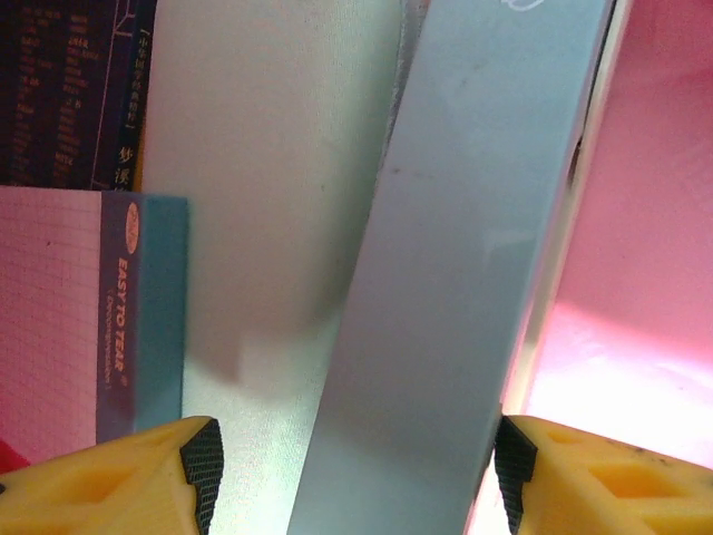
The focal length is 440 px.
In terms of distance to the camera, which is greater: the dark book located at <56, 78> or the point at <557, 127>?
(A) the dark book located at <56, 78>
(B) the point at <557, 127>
(A) the dark book located at <56, 78>
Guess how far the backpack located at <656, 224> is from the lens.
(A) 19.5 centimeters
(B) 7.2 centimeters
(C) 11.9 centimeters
(C) 11.9 centimeters
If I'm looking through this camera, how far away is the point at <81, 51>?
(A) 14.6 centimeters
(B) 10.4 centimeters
(A) 14.6 centimeters
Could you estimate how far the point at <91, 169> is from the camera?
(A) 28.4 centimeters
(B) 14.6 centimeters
(B) 14.6 centimeters
